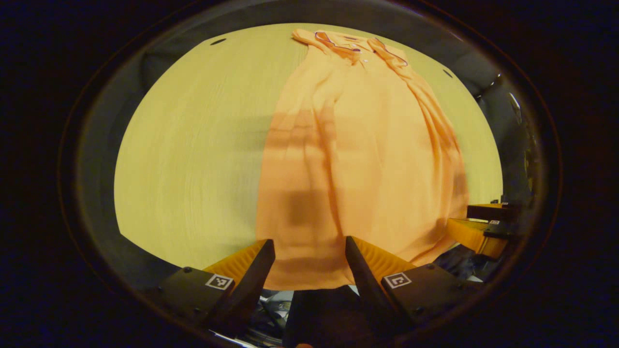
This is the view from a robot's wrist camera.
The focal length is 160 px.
Prompt: i need the depth for the yellow table at <194, 159>
Response: 15.5cm

Prompt: If I'm looking through this camera, how far away is the orange shirt at <358, 159>?
Response: 17.0cm

Prompt: Checking: how far is point <356, 103> from my camera right now?
Response: 19.0cm

Prompt: How far does the camera sit from point <215, 115>?
Response: 16.9cm

Prompt: i need the depth for point <257, 197>
Response: 15.6cm

Prompt: How much is the distance from the orange shirt at <358, 159> to the yellow table at <194, 159>?
Response: 20.3cm

